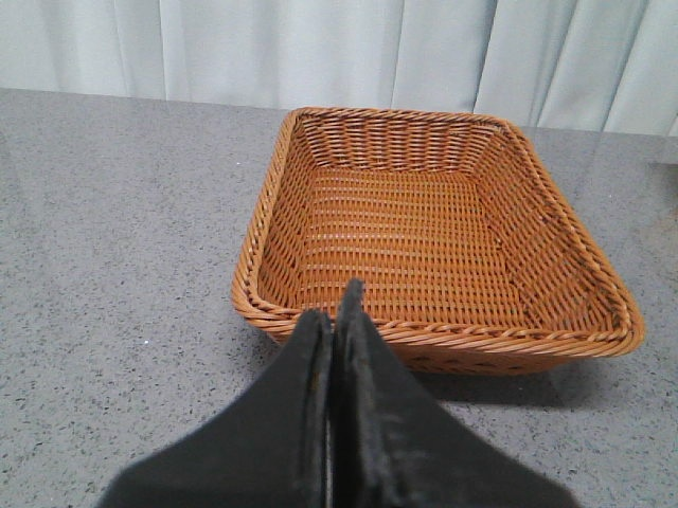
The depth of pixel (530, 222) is 17.0in.
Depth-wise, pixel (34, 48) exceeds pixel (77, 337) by 13.6in.
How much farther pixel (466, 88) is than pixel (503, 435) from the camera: 15.8in.
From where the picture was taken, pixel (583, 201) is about 22.1in away.
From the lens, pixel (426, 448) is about 2.6in away.
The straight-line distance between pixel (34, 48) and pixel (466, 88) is 22.9in.
